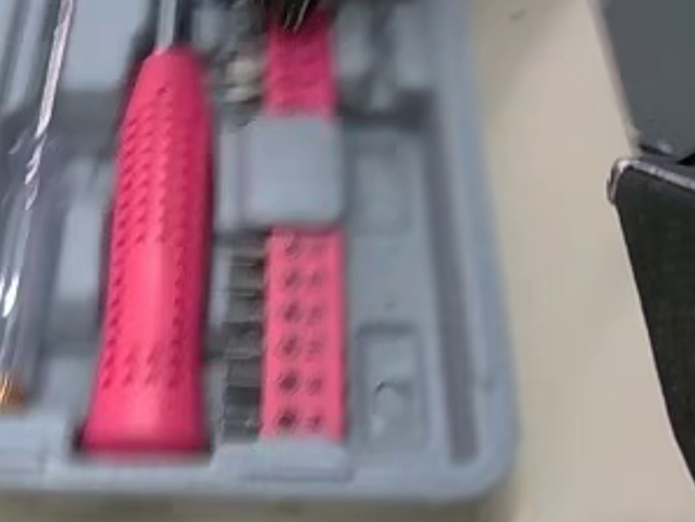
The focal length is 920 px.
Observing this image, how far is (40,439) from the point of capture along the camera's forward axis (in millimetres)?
183

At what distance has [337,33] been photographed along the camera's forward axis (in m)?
0.244

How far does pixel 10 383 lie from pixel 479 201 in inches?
4.53

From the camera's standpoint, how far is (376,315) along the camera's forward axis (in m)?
0.214

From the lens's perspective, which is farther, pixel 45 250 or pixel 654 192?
pixel 45 250

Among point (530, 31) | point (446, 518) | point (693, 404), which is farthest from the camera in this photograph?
point (530, 31)

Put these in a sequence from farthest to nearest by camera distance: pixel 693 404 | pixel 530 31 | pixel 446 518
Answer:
pixel 530 31 > pixel 446 518 > pixel 693 404

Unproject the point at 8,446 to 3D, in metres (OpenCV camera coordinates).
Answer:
(-0.070, 0.038, 0.183)

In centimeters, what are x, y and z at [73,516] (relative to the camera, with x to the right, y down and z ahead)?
(-5.7, 5.3, 18.7)

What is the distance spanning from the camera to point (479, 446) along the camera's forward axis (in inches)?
7.50

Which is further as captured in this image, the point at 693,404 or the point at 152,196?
the point at 152,196

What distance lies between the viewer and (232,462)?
7.36 inches

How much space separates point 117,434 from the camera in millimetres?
183

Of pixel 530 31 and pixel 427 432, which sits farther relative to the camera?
pixel 530 31

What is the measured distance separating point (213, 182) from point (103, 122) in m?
0.034

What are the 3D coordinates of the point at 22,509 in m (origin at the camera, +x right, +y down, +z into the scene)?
(-0.068, 0.052, 0.187)

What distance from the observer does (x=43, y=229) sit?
0.701 feet

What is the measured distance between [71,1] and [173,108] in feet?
0.158

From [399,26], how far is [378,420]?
0.367ft

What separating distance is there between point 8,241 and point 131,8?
0.071 metres

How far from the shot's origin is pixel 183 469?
182 millimetres

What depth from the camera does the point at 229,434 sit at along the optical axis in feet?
0.638
